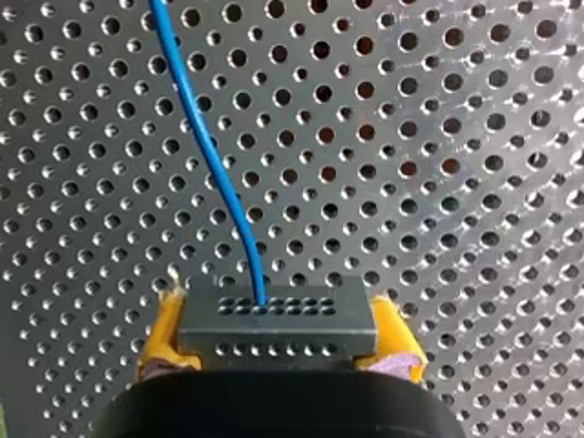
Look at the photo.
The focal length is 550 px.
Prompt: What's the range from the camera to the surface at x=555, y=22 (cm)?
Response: about 25.2 cm

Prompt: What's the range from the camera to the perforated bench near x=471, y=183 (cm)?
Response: about 28.3 cm

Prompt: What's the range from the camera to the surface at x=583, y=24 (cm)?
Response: about 25.2 cm

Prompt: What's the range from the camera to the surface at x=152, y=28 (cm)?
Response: about 26.7 cm

